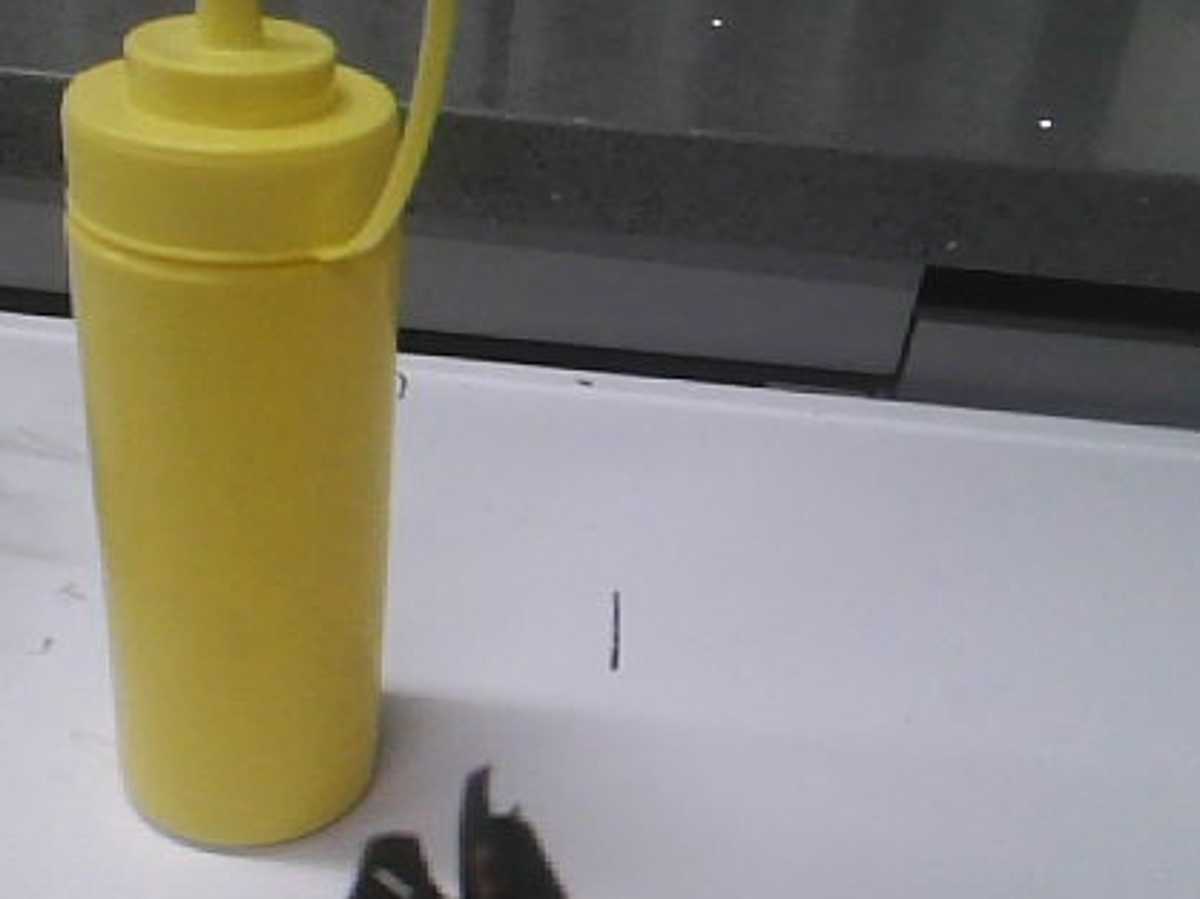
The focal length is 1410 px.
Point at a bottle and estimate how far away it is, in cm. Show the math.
Position in the image: (251, 446)
Opposite edges: (82, 345), (393, 379)
Span in pixels = √((393 - 82)² + (379 - 345)²) = 313 px
Real span ≈ 5.9 cm
Depth = focal length · real span / span in pixels = 1410 · 5.9 / 313 = 26.6 cm
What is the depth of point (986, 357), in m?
0.53
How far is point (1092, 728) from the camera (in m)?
0.38
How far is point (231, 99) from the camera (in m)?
0.24
